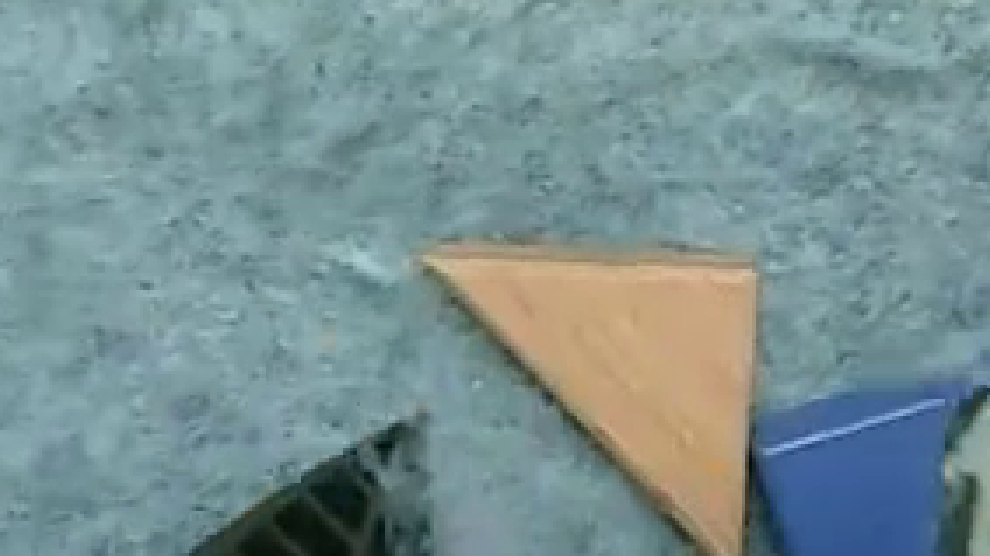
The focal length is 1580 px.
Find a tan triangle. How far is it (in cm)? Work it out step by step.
Location: (634, 372)
Edges: (573, 418), (739, 257)
Span in pixels = √((739 − 573)² + (418 − 257)²) = 231 px
Physical span ≈ 2.4 cm
Depth = focal length × physical span ÷ span in pixels = 1580 × 2.4 ÷ 231 = 16.4 cm
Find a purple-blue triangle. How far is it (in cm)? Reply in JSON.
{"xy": [893, 526], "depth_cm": 16.3}
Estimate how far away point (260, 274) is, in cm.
16.7
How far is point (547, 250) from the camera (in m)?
0.165
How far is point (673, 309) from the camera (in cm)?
16.0
